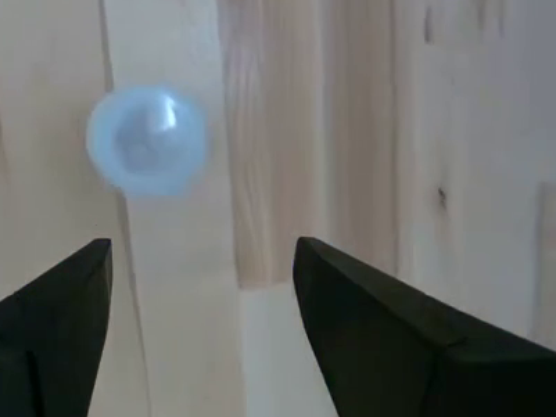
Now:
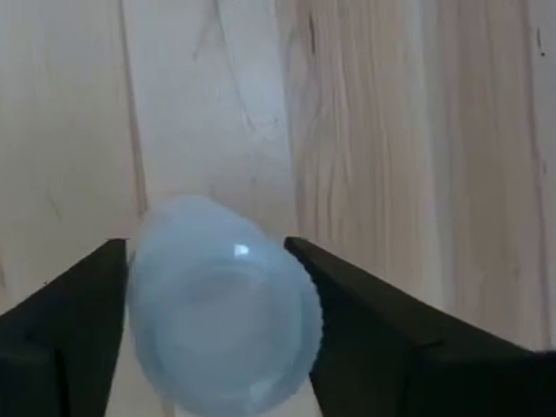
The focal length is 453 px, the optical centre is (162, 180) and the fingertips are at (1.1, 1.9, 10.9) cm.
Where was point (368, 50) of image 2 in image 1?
out of view
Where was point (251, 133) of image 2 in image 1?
[191, 31]
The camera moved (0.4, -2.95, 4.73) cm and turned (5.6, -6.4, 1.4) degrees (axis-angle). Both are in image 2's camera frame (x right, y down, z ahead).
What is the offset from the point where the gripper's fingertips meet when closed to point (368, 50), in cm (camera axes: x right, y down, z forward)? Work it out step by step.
Match in image 1: out of view, so can't triangulate
Depth: about 13.4 cm
Right of the camera = (x - centre x) * depth / focal length = (368 - 162) * 13.4 / 453 = 6.1 cm
Down from the camera = (y - centre y) * depth / focal length = (50 - 180) * 13.4 / 453 = -3.8 cm
Offset = (right, down, depth) - fingertips = (6.1, -3.8, 13.4) - (1.1, 1.9, 10.9) = (5.0, -5.7, 2.5) cm
Is that point where the fingertips would close? no
